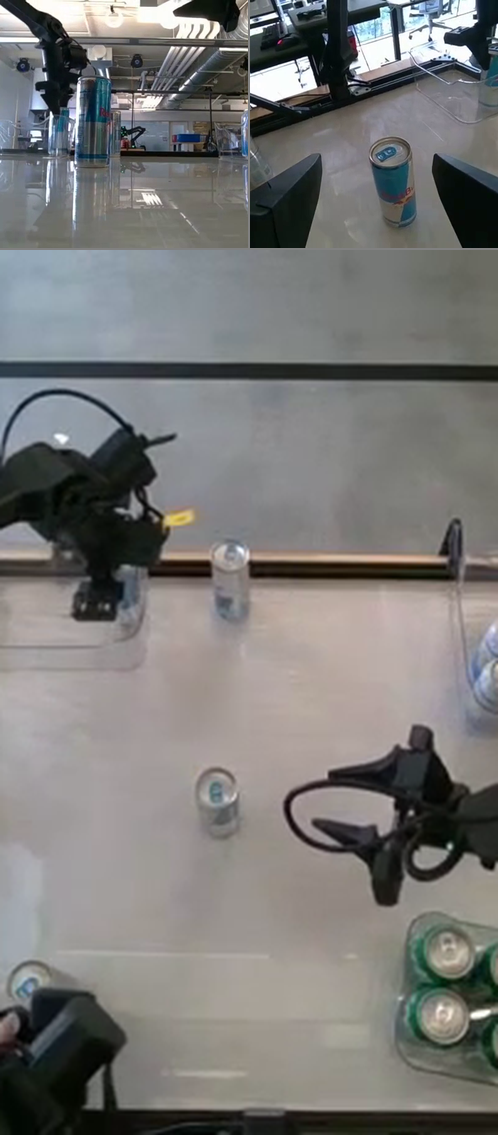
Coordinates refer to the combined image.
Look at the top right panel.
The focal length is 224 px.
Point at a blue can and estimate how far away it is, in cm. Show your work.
Position in the image: (393, 181)
Edge pixels: (375, 186), (413, 177)
Size in pixels = √((413 - 375)² + (186 - 177)²) = 39 px
Physical size ≈ 5.0 cm
Depth = focal length × physical size / size in pixels = 224 × 5.0 / 39 = 28.7 cm
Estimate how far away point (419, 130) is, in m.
0.50
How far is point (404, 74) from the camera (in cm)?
72.0
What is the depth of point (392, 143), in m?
0.28
